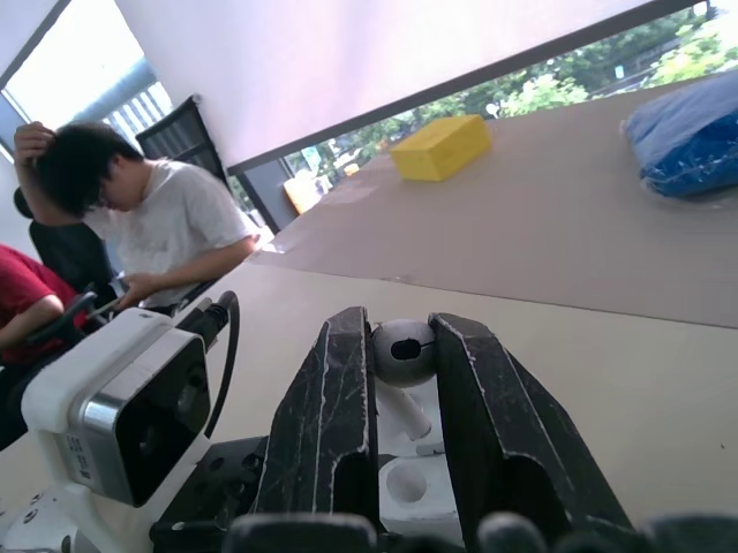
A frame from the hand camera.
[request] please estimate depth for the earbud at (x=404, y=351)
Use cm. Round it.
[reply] Approx. 10 cm
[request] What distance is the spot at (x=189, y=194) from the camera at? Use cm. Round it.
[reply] Approx. 110 cm
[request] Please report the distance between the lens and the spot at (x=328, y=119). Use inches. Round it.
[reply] Approx. 42 in
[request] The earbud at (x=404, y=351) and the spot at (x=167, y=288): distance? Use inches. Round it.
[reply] Approx. 46 in
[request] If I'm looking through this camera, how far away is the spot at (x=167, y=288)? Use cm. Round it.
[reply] Approx. 114 cm
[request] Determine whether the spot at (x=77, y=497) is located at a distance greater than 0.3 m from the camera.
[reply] No
